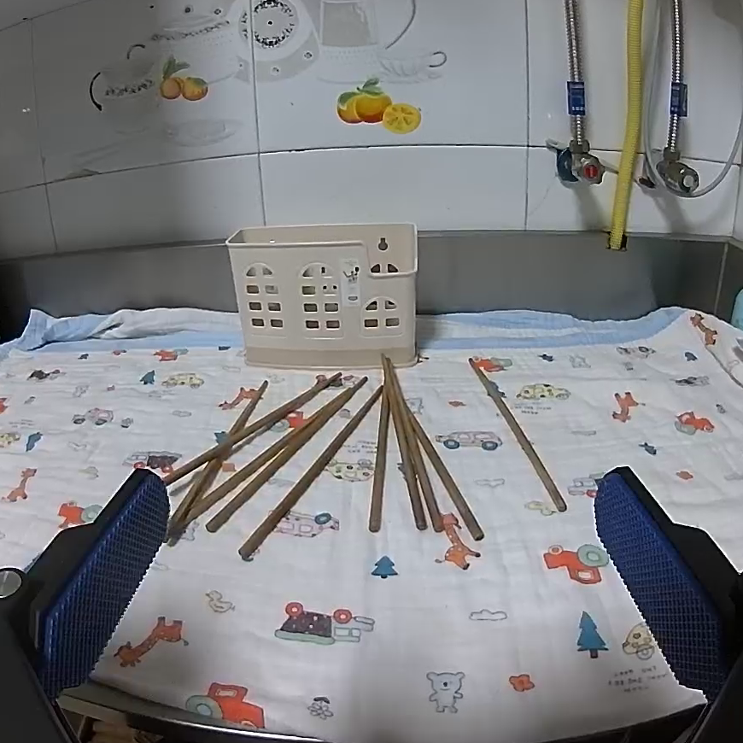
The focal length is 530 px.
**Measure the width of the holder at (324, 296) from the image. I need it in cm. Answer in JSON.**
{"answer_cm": 19.1}

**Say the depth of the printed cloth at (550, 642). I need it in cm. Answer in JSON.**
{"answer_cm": 25.5}

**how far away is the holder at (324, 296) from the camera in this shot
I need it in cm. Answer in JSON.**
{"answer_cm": 53.5}

